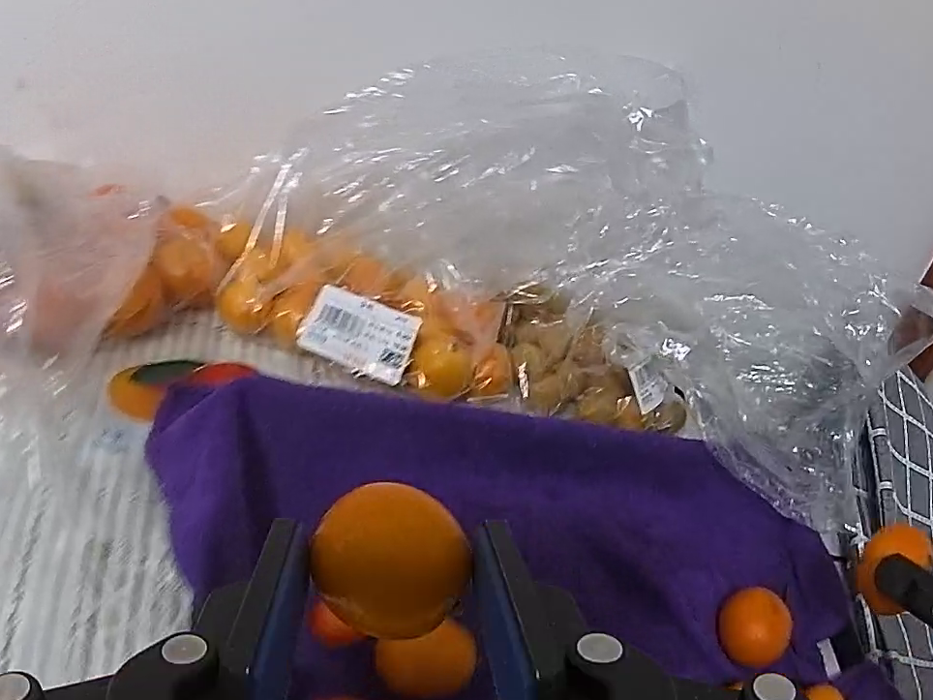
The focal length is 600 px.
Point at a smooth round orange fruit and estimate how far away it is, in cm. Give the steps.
Position in the image: (390, 558)
Endpoints: (323, 517), (455, 601)
Span in pixels = sqrt((455 - 323)^2 + (601 - 517)^2) = 156 px
Actual span: about 3.1 cm
Depth = focal length * actual span / span in pixels = 600 * 3.1 / 156 = 11.9 cm
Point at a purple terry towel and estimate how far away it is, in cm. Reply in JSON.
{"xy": [643, 527], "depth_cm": 29.3}
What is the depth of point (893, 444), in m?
0.341
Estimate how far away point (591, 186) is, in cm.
34.0
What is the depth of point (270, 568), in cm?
9.9
